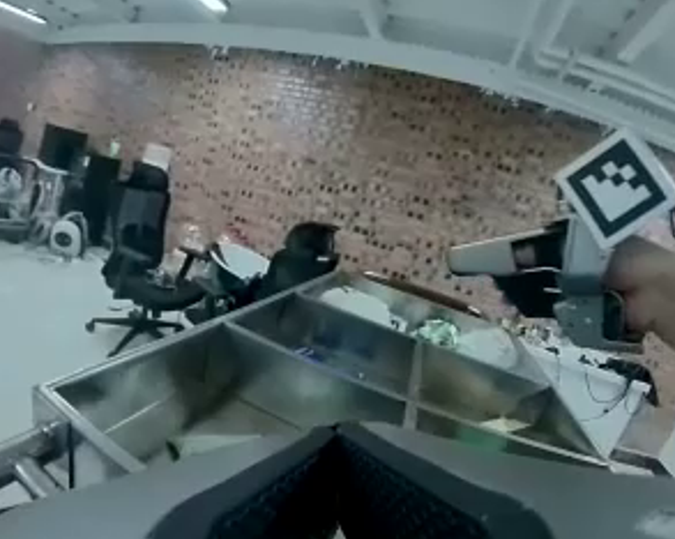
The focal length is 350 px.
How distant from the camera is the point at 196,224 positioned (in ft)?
9.739

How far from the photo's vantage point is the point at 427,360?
512mm

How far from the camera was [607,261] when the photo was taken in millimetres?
215

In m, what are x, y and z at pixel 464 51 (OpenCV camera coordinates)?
(0.987, -1.635, 2.268)

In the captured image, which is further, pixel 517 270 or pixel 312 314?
pixel 312 314

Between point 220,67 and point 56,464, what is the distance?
3.406 m

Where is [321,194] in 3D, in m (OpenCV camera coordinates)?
(-0.124, -0.589, 2.675)

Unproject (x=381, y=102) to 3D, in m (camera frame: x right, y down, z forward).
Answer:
(0.349, -1.282, 2.478)

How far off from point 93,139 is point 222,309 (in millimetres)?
3144

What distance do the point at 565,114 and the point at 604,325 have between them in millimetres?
2700

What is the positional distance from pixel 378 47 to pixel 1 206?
3.614 meters

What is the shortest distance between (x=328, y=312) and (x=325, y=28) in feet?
9.309

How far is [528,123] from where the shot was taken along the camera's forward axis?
224.0 centimetres

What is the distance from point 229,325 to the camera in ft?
1.188

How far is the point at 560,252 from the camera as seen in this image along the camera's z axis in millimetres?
242

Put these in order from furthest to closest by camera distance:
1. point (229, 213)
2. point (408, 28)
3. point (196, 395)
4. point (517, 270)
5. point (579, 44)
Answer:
point (229, 213)
point (408, 28)
point (579, 44)
point (196, 395)
point (517, 270)

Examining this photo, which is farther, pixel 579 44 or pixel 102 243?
pixel 102 243

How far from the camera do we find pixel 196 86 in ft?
9.335

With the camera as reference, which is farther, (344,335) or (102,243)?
(102,243)

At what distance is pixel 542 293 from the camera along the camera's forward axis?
0.888 ft

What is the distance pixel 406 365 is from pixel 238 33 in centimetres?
330.4

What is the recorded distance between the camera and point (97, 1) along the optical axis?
2.543 m

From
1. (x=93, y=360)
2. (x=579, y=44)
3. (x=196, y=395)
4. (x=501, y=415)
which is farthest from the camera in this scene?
(x=579, y=44)
